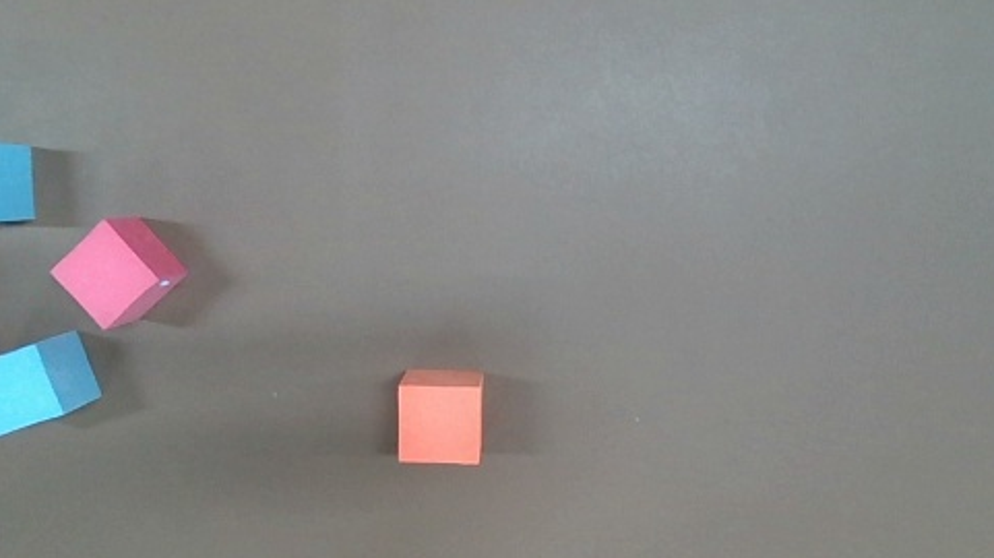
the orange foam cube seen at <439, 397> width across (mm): 60
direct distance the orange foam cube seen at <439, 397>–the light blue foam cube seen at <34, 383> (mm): 305
